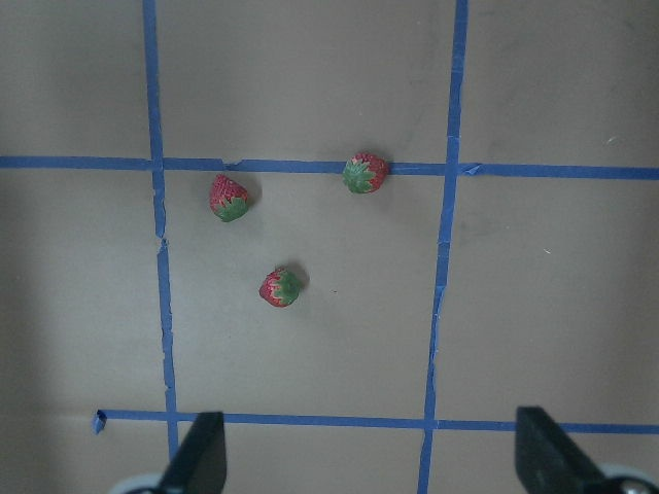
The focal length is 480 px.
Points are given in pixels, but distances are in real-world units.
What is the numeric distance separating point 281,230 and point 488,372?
0.742ft

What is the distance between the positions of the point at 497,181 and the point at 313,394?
0.250 meters

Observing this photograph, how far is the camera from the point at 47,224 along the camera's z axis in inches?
16.13

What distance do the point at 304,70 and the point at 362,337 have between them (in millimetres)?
231

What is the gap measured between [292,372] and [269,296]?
89 mm

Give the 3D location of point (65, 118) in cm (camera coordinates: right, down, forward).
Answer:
(-21.6, -10.6, 38.8)

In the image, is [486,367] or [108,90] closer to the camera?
[108,90]

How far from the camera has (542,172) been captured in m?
0.390

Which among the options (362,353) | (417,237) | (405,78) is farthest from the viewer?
(362,353)

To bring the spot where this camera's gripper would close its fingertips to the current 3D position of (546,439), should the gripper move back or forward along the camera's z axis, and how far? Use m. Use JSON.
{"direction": "back", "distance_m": 0.035}

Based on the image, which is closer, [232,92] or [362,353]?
[232,92]

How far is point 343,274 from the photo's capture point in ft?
1.362

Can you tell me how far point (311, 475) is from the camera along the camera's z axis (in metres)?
0.464

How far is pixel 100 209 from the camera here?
406 millimetres

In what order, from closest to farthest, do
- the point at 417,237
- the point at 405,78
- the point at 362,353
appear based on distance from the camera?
the point at 405,78, the point at 417,237, the point at 362,353

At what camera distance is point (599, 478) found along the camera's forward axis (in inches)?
4.34

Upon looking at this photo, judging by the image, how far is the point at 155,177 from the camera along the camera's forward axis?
1.306 feet

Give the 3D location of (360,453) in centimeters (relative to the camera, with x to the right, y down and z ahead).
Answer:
(2.9, 19.5, 45.6)

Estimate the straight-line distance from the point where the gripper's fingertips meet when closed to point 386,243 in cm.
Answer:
25.7

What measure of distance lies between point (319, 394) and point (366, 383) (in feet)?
0.145

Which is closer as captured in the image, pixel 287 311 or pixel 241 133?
pixel 241 133

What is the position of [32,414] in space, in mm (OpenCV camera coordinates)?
(-286, 159, 456)

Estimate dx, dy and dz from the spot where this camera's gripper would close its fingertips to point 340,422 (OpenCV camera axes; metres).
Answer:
(-0.003, 0.105, 0.288)

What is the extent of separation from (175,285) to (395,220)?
7.88 inches

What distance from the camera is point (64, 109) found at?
38.7cm

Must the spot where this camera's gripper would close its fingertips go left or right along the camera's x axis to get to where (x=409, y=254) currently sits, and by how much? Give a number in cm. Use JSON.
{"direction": "right", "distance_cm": 5.5}

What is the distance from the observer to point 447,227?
40.3 centimetres
